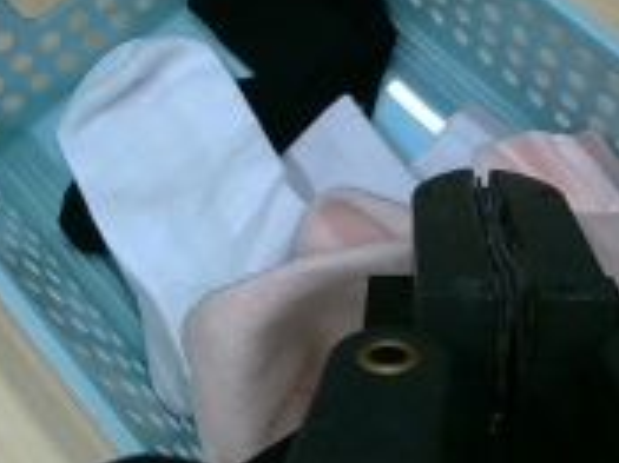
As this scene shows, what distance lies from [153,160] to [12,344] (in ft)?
0.315

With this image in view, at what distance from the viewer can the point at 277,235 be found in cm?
30.1

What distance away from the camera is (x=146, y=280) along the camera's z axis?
32.3 cm

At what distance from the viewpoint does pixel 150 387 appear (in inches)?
11.77

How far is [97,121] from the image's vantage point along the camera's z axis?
364 mm

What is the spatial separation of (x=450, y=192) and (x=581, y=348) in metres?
0.040

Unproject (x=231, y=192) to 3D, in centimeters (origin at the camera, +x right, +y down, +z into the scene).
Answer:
(-3.1, -1.6, 32.3)

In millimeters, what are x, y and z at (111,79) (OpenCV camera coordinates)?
(-89, -70, 362)

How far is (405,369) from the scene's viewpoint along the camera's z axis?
7.0 cm

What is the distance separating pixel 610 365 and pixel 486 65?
285 mm

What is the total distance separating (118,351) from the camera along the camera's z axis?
0.301 m

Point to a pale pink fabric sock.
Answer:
(284, 309)

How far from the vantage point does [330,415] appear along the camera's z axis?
0.065 m

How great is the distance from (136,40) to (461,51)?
0.152 meters

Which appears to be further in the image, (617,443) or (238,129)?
(238,129)

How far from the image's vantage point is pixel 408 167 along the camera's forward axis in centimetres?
33.3

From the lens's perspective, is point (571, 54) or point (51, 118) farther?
point (51, 118)
